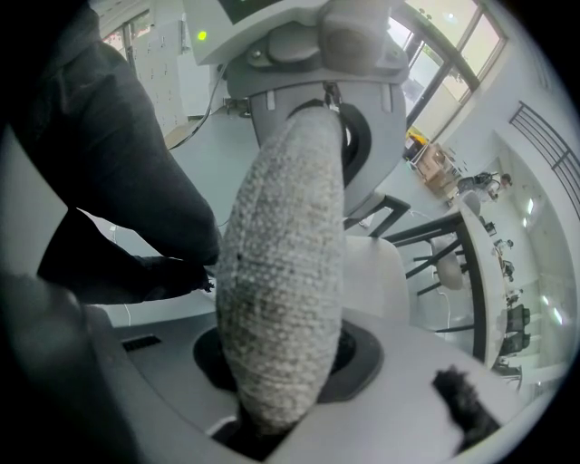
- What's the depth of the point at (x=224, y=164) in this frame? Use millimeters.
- The camera sees the point at (x=224, y=164) at a depth of 1179 millimeters.
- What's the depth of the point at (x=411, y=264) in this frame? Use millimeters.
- The camera sees the point at (x=411, y=264) at a depth of 1116 millimeters.
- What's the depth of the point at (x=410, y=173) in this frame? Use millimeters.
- The camera sees the point at (x=410, y=173) at a depth of 2112 millimeters.
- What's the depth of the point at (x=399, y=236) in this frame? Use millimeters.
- The camera sees the point at (x=399, y=236) at a depth of 612 millimeters.
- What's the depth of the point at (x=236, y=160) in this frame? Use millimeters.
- The camera sees the point at (x=236, y=160) at a depth of 1229 millimeters.
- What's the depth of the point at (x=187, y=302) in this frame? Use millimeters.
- The camera sees the point at (x=187, y=302) at a depth of 618 millimeters.
